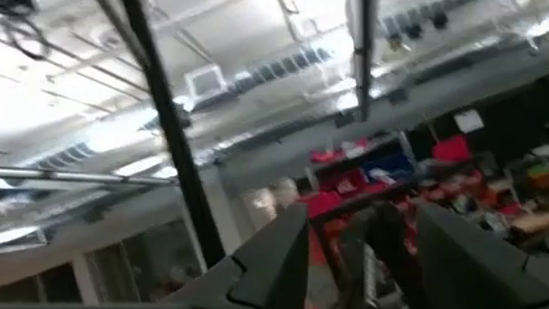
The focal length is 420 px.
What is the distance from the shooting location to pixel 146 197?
17.377 ft

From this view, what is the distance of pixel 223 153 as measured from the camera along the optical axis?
5.299m

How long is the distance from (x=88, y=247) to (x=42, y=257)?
0.531 metres

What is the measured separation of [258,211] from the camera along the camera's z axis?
509.5cm

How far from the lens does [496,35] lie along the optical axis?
4.583 m

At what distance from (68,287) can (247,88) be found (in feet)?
10.255

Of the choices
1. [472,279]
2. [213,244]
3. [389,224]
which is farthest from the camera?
[213,244]

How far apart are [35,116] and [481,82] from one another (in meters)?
4.664

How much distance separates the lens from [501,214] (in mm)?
2153

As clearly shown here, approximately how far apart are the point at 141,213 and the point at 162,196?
0.312 meters

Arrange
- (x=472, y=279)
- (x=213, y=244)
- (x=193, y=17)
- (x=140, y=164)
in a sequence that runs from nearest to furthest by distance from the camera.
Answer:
1. (x=472, y=279)
2. (x=213, y=244)
3. (x=193, y=17)
4. (x=140, y=164)

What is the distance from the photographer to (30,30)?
2.746 m

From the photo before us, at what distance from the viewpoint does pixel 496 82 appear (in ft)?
15.249

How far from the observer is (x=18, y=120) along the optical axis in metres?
4.077

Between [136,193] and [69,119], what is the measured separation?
52.01 inches

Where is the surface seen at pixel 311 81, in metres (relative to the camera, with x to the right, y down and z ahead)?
(0.421, -0.824, 4.740)

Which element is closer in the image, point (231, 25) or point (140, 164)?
point (231, 25)

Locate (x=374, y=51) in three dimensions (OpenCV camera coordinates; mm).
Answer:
(849, -869, 3476)

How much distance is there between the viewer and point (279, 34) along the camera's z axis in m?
4.146

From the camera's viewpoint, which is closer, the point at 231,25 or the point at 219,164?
the point at 231,25

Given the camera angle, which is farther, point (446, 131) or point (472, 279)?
point (446, 131)

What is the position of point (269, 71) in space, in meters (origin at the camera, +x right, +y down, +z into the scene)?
(-0.043, -0.844, 4.285)

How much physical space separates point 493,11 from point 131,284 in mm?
5241
